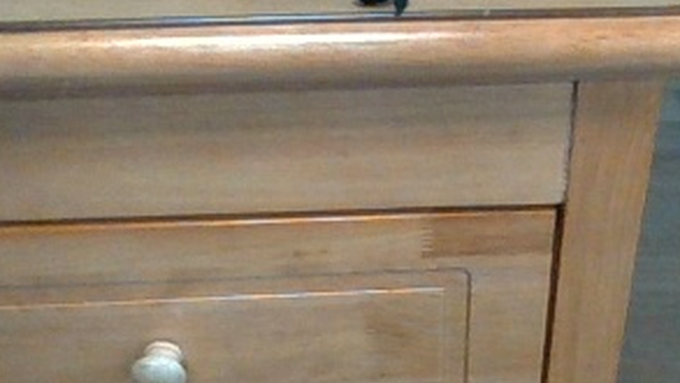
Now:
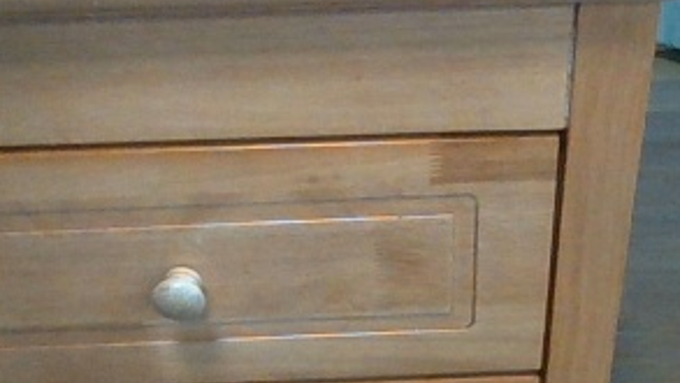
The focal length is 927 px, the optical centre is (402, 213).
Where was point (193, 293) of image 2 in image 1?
[173, 370]
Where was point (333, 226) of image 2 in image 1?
[319, 300]
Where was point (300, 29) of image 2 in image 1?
[284, 105]
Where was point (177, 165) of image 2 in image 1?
[156, 241]
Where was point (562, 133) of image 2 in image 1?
[559, 208]
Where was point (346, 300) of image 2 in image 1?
[334, 372]
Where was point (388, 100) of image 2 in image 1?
[377, 176]
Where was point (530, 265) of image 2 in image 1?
[524, 337]
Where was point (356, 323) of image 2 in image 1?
out of view
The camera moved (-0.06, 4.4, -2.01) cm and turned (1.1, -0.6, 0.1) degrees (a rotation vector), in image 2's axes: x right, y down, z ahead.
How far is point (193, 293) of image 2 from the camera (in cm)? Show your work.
Same point in image 1: (173, 370)
Lens distortion: small
With the camera's turn undone = (173, 370) rotated by (-1.1, 0.6, -0.1) degrees = (183, 388)
Parallax in y = 388 - 293 = 95 px
Pixels from centre = 388 - 213 = 175 px
Depth = (focal length * move down - pixels from centre * move ahead) / parallax = (927 * 4.4 - 175 * (-2.01)) / 95 = (4078.8 - (-351.75)) / 95 = 4430.55 / 95 = 46.6 cm
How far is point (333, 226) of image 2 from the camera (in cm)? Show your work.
Same point in image 1: (319, 300)
Lens distortion: small
With the camera's turn undone = (319, 300) rotated by (-1.1, 0.6, -0.1) degrees = (329, 318)
Parallax in y = 318 - 226 = 92 px
Pixels from centre = 318 - 213 = 105 px
Depth = (focal length * move down - pixels from centre * move ahead) / parallax = (927 * 4.4 - 105 * (-2.01)) / 92 = (4078.8 - (-211.05)) / 92 = 4289.85 / 92 = 46.6 cm
